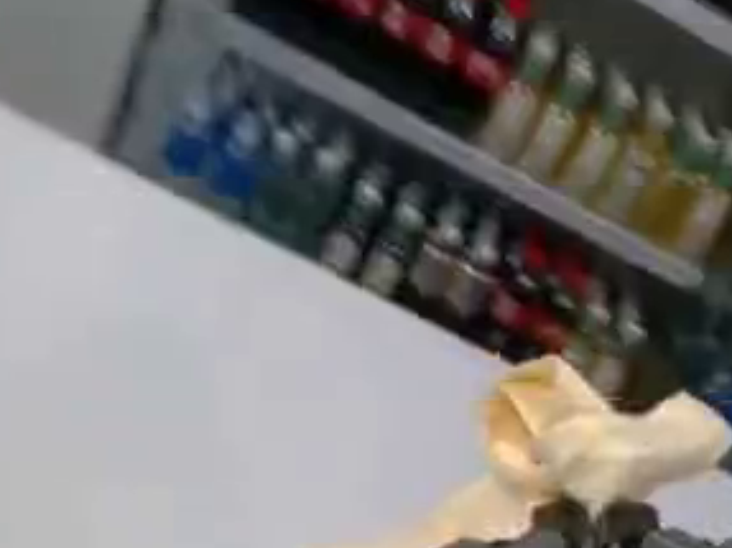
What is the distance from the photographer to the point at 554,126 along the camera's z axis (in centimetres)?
129.8

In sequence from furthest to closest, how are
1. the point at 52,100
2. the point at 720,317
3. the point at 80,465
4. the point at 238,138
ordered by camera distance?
1. the point at 52,100
2. the point at 238,138
3. the point at 720,317
4. the point at 80,465

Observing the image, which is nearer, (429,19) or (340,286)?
(340,286)

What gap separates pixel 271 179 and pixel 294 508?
39.88 inches

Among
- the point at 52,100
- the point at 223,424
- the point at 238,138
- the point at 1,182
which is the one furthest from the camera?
the point at 52,100

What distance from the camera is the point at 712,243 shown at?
132.1 cm

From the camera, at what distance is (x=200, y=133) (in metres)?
1.403

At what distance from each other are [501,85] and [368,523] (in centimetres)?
98.4

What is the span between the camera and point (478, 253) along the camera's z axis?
1393 millimetres

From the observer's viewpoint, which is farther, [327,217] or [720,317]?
[327,217]

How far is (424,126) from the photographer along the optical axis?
1.308m

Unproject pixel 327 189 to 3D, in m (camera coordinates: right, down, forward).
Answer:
(-0.054, -0.133, 1.396)

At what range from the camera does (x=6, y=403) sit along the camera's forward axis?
0.415 meters

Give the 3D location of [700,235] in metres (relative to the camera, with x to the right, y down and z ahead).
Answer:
(0.547, -0.065, 1.316)

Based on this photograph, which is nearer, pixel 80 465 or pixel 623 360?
pixel 80 465

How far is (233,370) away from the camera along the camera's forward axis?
0.502 metres

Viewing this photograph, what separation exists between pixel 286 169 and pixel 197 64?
0.901ft

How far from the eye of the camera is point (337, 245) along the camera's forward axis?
1426 millimetres

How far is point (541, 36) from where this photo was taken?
1.327 meters

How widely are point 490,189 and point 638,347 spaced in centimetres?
39.9

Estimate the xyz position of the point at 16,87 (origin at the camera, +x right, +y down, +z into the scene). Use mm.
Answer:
(-762, -414, 2103)

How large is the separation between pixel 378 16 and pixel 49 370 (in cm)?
97.0
